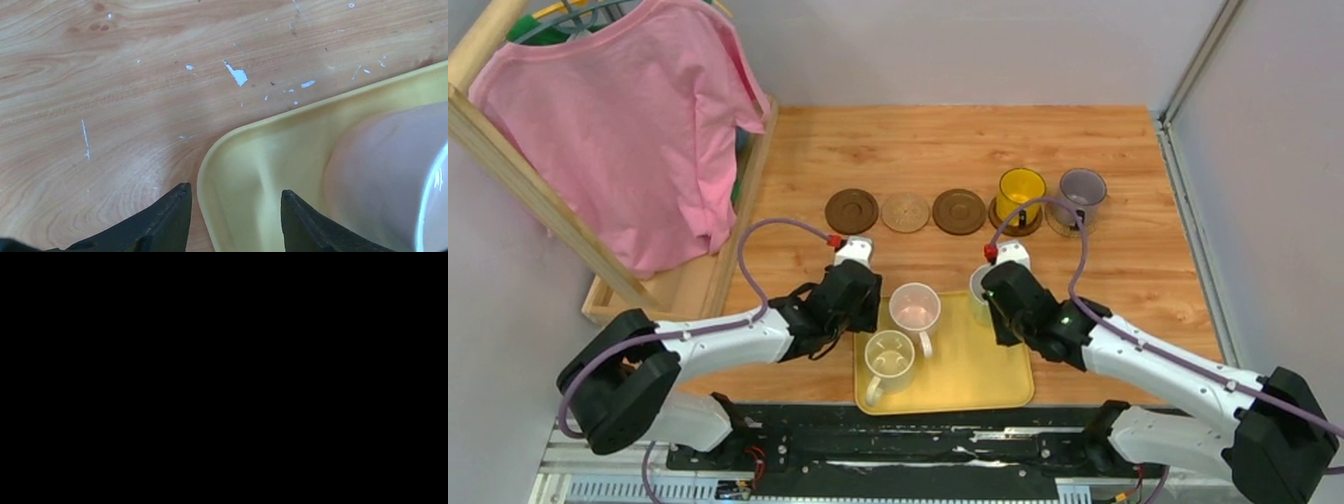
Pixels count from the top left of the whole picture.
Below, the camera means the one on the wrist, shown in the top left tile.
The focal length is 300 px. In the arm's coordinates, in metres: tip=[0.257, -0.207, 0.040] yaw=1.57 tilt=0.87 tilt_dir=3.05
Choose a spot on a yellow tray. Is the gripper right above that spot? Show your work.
Yellow tray: pixel (270, 155)
Where the gripper would land: (231, 189)
Offset right in the picture ≈ 0.023 m
Offset up in the picture ≈ 0.020 m
Picture right, in the arm's axes = (cos(yaw), sin(yaw)) = (cos(1.57), sin(1.57)) = (0.001, 1.000)
Picture up, in the arm's axes = (-sin(yaw), cos(yaw)) = (-1.000, 0.001)
Move = offset right × picture right + offset up × picture up = 0.023 × (0.001, 1.000) + 0.020 × (-1.000, 0.001) = (-0.020, 0.023) m
Target = tip + move = (0.257, -0.207) + (-0.020, 0.023) = (0.237, -0.184) m
Distance to move = √((-0.020)² + 0.023²) = 0.030 m
Lined up (within 0.02 m)? 0.030 ≥ 0.02, so no
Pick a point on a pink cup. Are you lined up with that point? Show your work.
Pink cup: pixel (392, 178)
Where the gripper would land: (231, 189)
Offset right in the picture ≈ 0.054 m
Offset up in the picture ≈ 0.012 m
Picture right, in the arm's axes = (cos(yaw), sin(yaw)) = (cos(1.57), sin(1.57)) = (0.001, 1.000)
Picture up, in the arm's axes = (-sin(yaw), cos(yaw)) = (-1.000, 0.001)
Move = offset right × picture right + offset up × picture up = 0.054 × (0.001, 1.000) + 0.012 × (-1.000, 0.001) = (-0.012, 0.054) m
Target = tip + move = (0.257, -0.207) + (-0.012, 0.054) = (0.245, -0.153) m
Distance to move = √((-0.012)² + 0.054²) = 0.055 m
Lined up (within 0.02 m)? 0.055 ≥ 0.02, so no
